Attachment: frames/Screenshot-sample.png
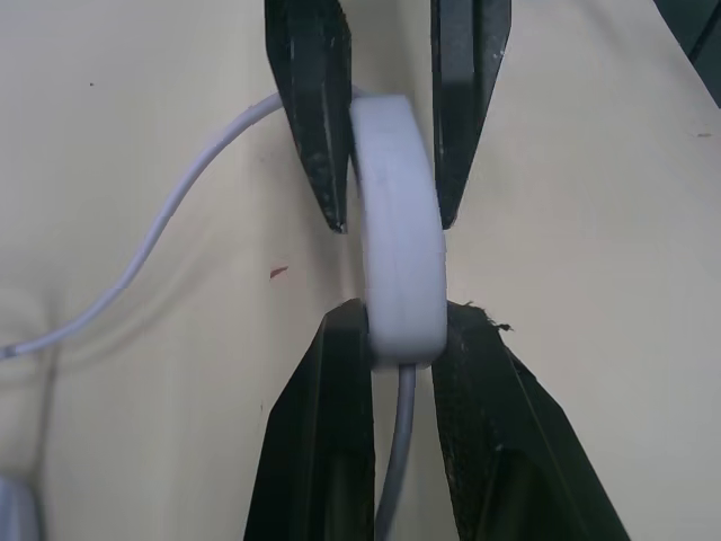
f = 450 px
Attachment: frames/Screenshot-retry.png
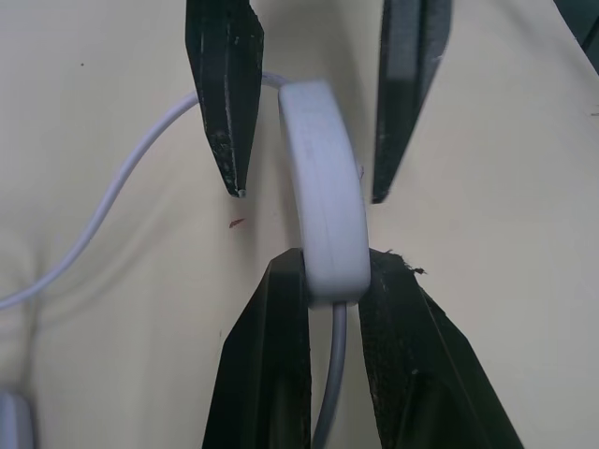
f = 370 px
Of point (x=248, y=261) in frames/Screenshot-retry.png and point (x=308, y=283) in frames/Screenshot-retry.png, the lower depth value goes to point (x=308, y=283) in frames/Screenshot-retry.png.
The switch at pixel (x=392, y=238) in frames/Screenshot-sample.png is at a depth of 0.075 m.
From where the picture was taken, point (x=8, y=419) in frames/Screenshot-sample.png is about 0.160 m away.
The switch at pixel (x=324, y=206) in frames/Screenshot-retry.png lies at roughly 0.074 m from the camera.
